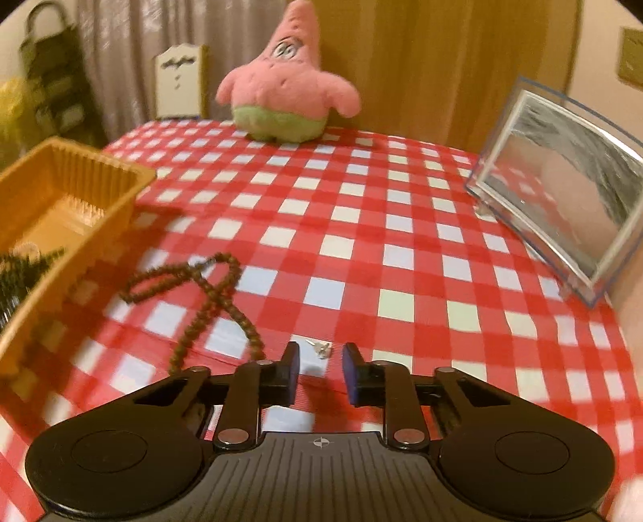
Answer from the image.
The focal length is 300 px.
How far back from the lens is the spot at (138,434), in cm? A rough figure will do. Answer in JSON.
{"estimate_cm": 5}

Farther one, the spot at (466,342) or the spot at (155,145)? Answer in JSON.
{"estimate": "spot at (155,145)"}

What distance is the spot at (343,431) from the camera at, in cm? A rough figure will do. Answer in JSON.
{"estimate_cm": 15}

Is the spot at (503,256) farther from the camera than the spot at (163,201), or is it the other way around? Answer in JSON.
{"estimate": "spot at (163,201)"}

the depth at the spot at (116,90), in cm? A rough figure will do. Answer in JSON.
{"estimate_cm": 131}

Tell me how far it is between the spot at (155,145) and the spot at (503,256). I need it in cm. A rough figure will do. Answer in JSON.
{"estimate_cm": 57}

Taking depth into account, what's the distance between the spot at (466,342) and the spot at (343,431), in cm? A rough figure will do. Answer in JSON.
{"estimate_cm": 11}

